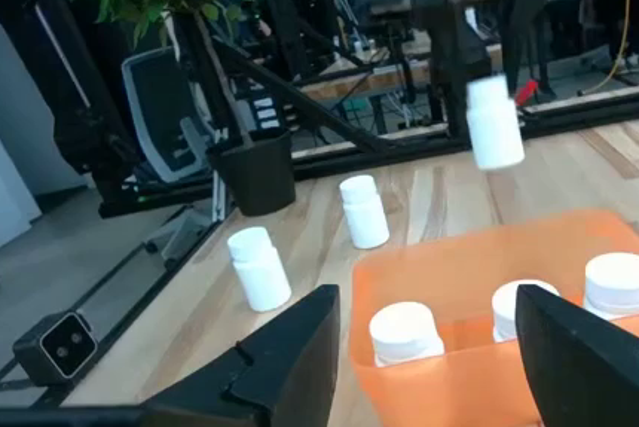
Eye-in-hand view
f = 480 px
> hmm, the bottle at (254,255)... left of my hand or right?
left
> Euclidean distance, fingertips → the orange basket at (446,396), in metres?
0.162
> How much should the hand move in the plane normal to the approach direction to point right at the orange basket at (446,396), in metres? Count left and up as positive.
(-0.017, -0.116)
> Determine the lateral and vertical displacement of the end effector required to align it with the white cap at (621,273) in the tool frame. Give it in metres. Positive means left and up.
(-0.113, -0.058)
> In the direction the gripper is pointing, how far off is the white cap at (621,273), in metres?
0.140
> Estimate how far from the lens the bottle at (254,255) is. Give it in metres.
0.427
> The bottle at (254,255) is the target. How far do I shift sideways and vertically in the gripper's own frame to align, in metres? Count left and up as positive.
(0.134, -0.116)
